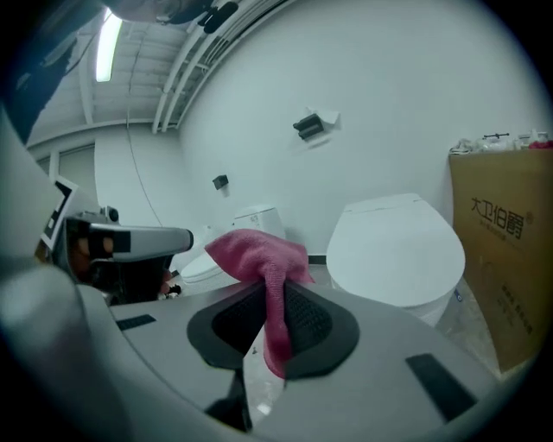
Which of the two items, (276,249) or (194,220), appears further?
(194,220)

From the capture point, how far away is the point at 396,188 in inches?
24.24

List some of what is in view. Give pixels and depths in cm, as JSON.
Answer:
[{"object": "pink cloth", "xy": [258, 252], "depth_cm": 10.3}, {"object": "toilet", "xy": [394, 250], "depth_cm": 24.1}]

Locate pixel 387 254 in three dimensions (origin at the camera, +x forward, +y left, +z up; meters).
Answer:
(0.244, -0.252, -0.079)

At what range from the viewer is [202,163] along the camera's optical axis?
1.545m

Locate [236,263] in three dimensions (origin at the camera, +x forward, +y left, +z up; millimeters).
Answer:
(104, 34, -37)

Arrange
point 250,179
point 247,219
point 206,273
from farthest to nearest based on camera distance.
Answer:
point 250,179
point 247,219
point 206,273

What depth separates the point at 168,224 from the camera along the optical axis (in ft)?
5.547

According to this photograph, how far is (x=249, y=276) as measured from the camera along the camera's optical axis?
0.102 metres

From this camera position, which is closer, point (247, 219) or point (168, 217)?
point (247, 219)

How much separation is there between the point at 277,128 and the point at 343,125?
480mm

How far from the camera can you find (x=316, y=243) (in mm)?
1031

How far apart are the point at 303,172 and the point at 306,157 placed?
0.106 m

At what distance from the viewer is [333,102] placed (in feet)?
2.074

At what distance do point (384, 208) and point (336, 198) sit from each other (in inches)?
14.51

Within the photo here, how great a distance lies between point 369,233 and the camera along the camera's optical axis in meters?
0.362

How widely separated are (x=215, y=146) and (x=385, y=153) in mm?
1591

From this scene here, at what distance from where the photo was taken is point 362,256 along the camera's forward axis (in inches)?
10.86
